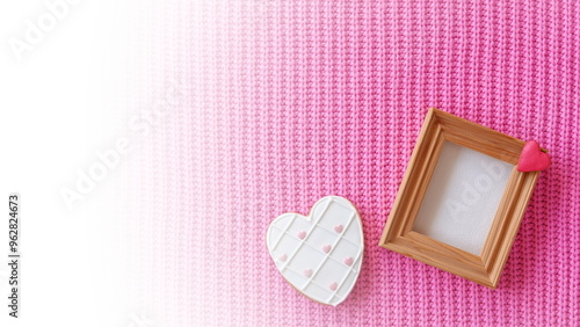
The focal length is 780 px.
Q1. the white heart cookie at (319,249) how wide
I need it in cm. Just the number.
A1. 6.7

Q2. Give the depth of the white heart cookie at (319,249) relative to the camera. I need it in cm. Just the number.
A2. 51.8

